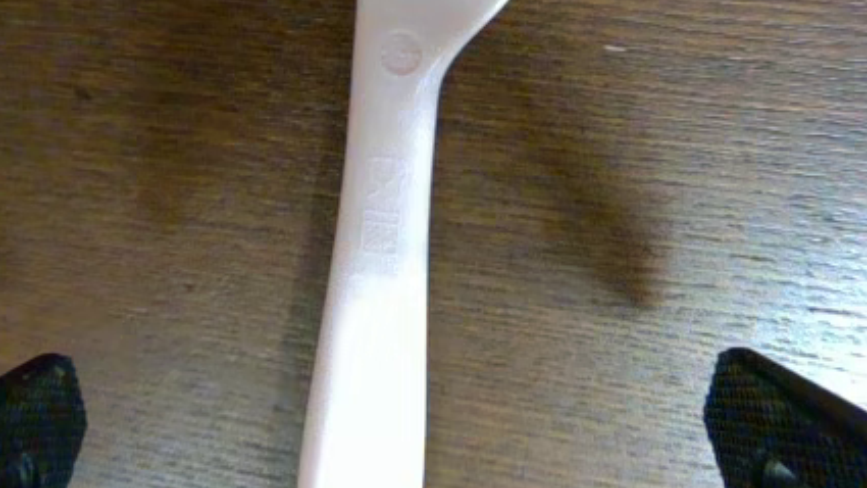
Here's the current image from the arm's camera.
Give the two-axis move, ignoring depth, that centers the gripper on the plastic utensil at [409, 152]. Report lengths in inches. About 0.1 inches to the right and 1.2 inches up.
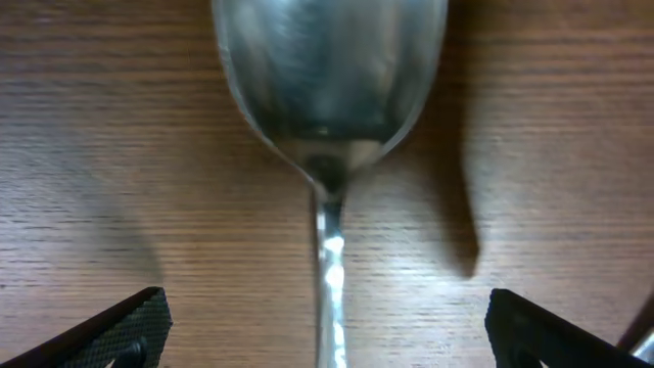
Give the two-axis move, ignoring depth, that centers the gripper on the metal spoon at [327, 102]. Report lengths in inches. About 0.0 inches to the right and 2.3 inches up.
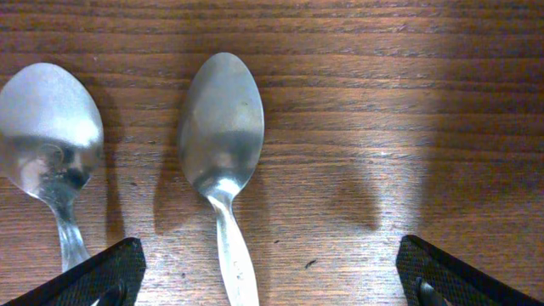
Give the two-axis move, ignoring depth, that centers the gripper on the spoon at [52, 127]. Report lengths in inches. About 2.6 inches to the left and 1.7 inches up.
